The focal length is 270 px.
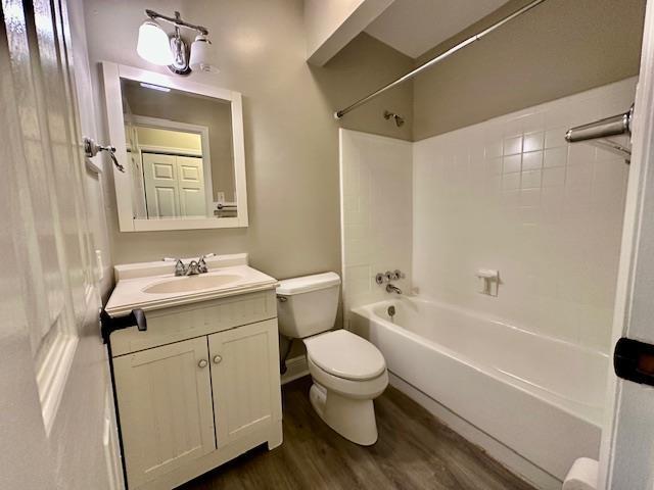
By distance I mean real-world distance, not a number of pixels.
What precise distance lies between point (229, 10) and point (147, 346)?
5.61 feet

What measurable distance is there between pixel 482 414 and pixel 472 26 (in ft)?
7.63

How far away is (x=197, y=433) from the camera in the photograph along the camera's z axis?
3.64 feet

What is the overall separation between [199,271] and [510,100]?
81.7 inches

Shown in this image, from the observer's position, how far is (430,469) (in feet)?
3.96

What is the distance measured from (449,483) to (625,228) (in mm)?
1271

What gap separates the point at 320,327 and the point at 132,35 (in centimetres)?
176

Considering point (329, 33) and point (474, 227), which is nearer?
point (329, 33)

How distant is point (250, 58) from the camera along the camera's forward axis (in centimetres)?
154

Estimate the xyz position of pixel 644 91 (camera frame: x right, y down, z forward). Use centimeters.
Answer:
(47, -23, 40)

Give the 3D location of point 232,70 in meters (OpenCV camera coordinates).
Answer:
(-0.53, -0.97, 1.49)

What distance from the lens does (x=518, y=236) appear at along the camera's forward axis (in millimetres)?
1654

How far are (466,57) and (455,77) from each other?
12cm

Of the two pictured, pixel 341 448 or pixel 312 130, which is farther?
pixel 312 130

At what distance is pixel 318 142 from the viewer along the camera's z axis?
1.80m

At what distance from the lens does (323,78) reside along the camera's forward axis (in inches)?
70.8

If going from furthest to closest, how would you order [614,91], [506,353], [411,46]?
1. [411,46]
2. [506,353]
3. [614,91]

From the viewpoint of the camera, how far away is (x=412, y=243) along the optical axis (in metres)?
2.32

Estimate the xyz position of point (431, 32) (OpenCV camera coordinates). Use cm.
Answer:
(73, -149, 187)

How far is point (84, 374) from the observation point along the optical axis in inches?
14.9

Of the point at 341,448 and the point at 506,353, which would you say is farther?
the point at 506,353

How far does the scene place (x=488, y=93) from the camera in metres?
1.75

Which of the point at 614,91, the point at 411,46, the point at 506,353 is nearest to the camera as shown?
the point at 614,91
